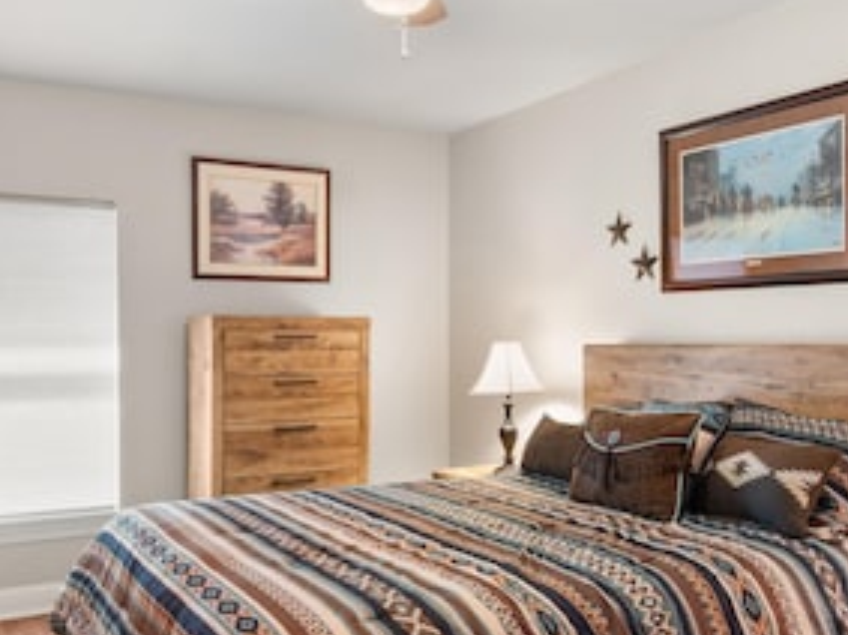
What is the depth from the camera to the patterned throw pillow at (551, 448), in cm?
339.1
